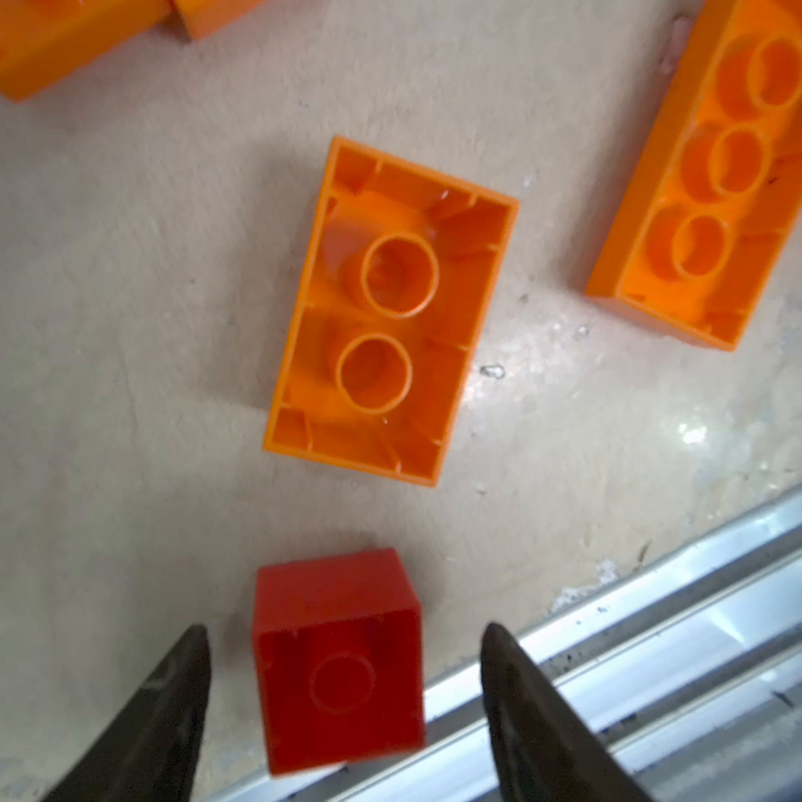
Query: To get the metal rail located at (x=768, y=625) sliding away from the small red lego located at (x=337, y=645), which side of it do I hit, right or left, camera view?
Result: Left
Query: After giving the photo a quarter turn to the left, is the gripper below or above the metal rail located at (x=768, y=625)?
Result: Below
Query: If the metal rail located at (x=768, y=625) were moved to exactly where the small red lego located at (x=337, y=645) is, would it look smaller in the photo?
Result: No
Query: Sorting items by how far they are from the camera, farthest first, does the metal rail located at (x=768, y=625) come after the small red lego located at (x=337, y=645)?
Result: No
